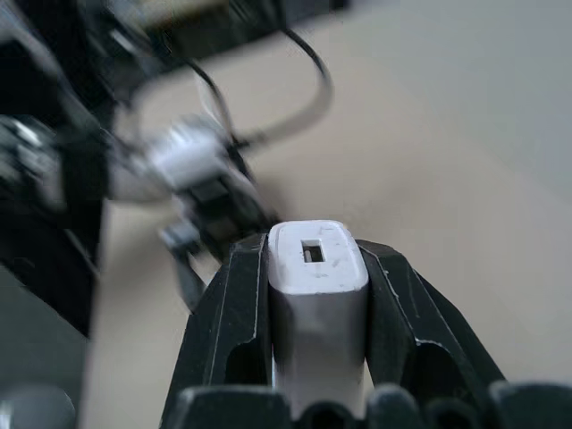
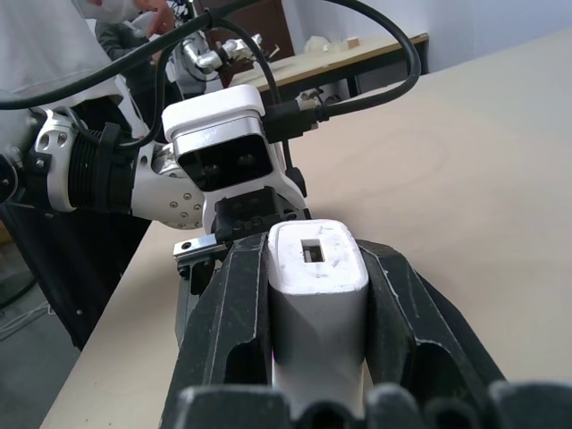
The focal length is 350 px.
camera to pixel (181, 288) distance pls Around 18.1 cm
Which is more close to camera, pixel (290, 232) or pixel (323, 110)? Pixel (290, 232)
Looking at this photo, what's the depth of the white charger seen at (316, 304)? Around 7.2 cm
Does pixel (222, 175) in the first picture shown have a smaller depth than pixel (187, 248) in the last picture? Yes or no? No
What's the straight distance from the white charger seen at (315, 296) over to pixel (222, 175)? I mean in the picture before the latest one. Around 18.2 cm
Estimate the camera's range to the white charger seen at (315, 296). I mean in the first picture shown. Around 7.1 cm
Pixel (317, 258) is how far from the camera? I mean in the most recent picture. Around 8.4 cm
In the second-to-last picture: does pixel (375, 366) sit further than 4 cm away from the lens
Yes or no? Yes
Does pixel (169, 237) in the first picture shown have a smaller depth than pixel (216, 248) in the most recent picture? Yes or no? No
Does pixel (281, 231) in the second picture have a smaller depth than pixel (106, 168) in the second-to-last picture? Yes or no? Yes
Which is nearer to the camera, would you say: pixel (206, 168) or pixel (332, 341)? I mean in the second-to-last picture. Pixel (332, 341)
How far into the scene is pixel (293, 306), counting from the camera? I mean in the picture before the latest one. Around 7.2 cm
